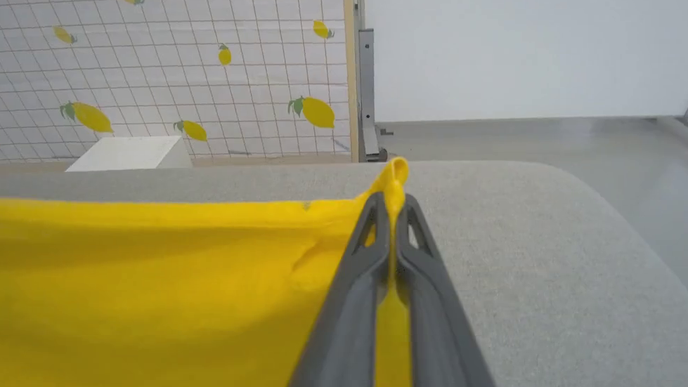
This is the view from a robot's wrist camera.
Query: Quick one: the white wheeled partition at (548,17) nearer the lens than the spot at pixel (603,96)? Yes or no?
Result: Yes.
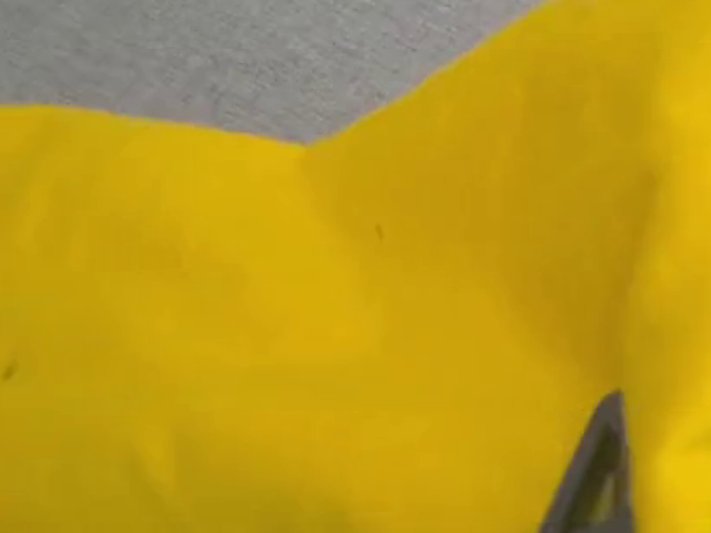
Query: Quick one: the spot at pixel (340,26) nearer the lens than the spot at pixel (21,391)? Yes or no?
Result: No.
